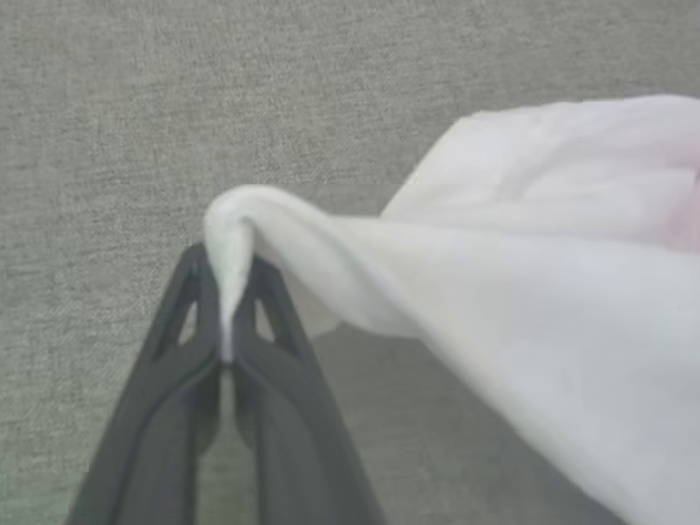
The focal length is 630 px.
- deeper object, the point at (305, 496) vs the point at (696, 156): the point at (696, 156)
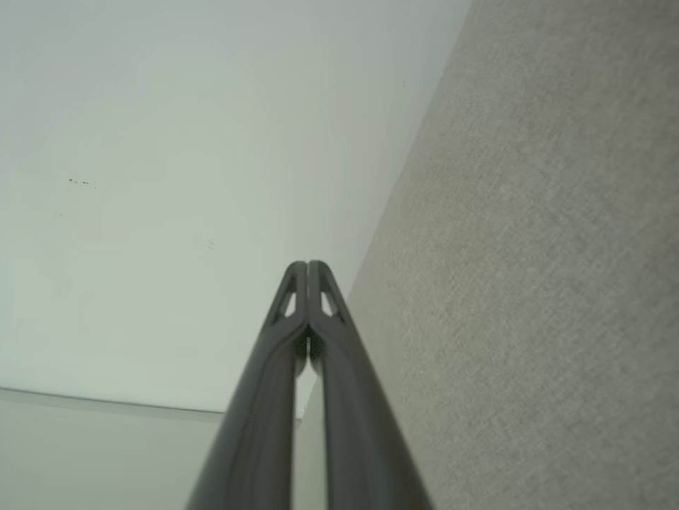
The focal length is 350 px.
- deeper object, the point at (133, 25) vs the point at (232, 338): the point at (232, 338)
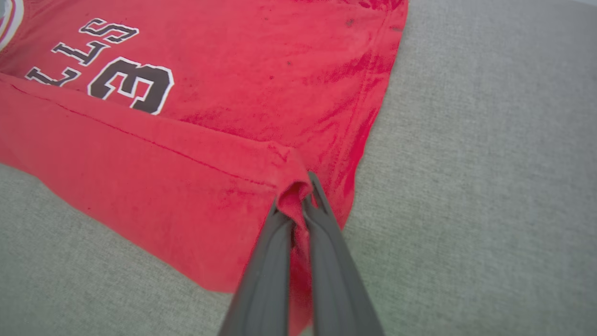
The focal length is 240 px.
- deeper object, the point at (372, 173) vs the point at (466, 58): the point at (466, 58)
